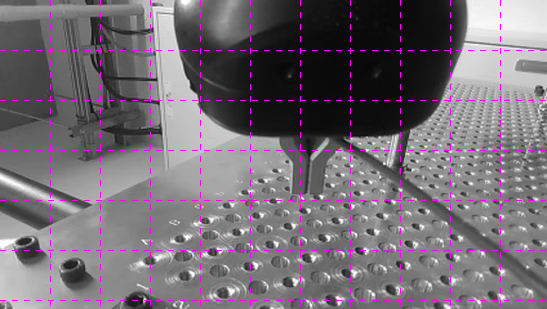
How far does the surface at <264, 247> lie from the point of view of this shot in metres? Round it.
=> 0.19
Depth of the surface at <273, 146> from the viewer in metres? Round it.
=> 0.32
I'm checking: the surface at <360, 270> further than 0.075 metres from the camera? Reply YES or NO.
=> YES.
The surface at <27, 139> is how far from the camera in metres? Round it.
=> 2.08
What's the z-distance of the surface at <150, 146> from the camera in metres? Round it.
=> 2.05
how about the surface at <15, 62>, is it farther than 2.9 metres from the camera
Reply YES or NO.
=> NO.
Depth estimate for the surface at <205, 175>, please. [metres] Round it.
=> 0.26
